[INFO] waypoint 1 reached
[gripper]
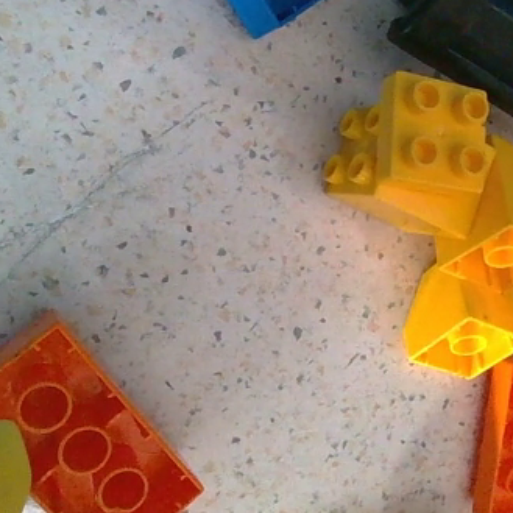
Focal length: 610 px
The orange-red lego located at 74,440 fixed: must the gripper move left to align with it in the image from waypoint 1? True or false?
True
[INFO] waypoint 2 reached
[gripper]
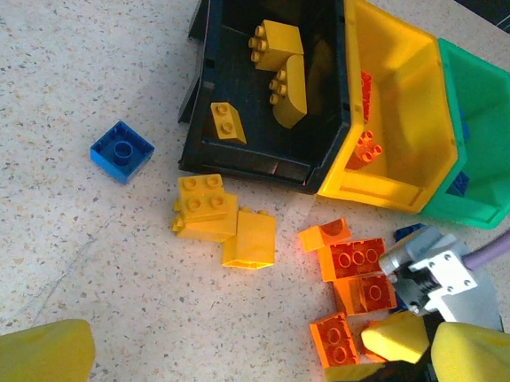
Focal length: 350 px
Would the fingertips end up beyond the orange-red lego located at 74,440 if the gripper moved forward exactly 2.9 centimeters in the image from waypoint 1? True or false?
False
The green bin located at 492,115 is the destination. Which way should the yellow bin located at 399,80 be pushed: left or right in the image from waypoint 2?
Right
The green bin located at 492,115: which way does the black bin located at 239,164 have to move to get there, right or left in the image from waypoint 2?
Right
